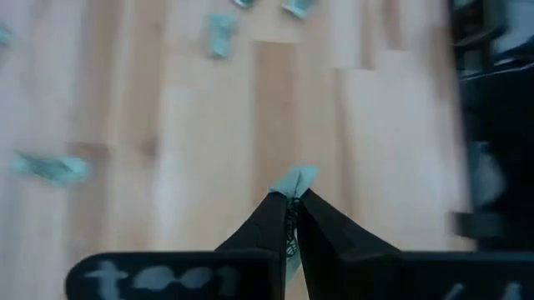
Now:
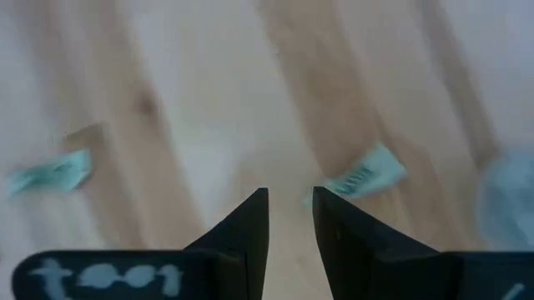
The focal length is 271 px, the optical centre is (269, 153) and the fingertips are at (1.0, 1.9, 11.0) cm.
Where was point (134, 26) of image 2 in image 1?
[168, 92]
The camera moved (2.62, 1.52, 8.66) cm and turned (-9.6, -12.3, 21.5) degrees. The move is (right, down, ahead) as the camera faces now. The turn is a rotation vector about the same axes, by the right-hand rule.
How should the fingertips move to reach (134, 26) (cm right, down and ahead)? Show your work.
Match in image 1: (168, 92)
Lens distortion: small
Without the rotation = (168, 92) rotated by (9.6, 12.3, -21.5) degrees = (203, 79)
Disparity in x = 203 - 134 = 69 px
Pixels from centre = 203 - 269 = -66 px
Depth = (focal length · move right - pixels from centre · move ahead) / disparity = (271 · 2.62 - (-66) · 8.66) / 69 = (710.02 - (-571.56)) / 69 = 1281.58 / 69 = 18.6 cm
Right of the camera = (x - centre x) · depth / focal length = (134 - 269) · 18.6 / 271 = -9.3 cm
Down from the camera = (y - centre y) · depth / focal length = (26 - 153) · 18.6 / 271 = -8.7 cm
From the fingertips = (right, down, depth) - fingertips = (-9.3, -8.7, 18.6) - (1.0, 1.9, 11.0) = (-10.3, -10.6, 7.6) cm
Is that point where the fingertips would close? no
